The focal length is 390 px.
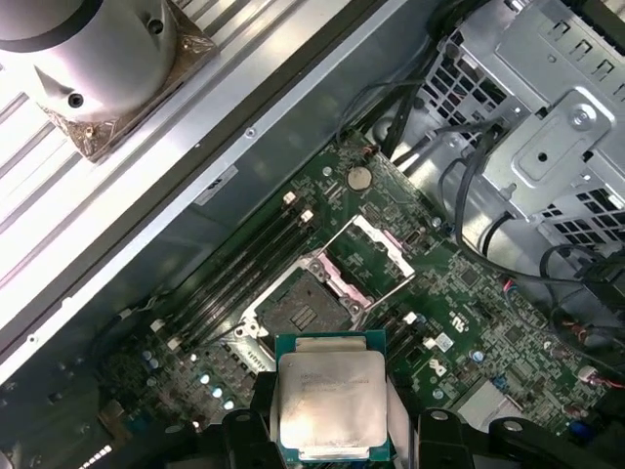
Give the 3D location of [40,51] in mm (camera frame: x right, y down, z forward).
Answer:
(-188, -131, 268)

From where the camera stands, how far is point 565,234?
0.322 m

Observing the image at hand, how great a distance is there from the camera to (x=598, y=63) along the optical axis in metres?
0.247

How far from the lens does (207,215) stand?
9.74 inches

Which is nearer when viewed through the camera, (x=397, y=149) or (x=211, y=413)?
(x=211, y=413)

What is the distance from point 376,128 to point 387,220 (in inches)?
3.40

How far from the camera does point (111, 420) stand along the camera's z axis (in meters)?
0.296

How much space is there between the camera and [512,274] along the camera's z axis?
309mm

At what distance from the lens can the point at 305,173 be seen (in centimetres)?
33.0

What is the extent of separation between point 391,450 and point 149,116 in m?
0.338

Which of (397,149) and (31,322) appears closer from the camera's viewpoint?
(31,322)

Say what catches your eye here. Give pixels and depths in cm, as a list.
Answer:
- cpu (330,405): 15.3 cm

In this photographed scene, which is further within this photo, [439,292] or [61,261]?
[61,261]

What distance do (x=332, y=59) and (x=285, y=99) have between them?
0.029 meters

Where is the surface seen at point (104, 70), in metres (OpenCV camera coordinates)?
(-0.161, -0.132, 0.301)

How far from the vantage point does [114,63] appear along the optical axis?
0.301 m

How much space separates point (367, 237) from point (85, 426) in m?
0.243

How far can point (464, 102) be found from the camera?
297 mm
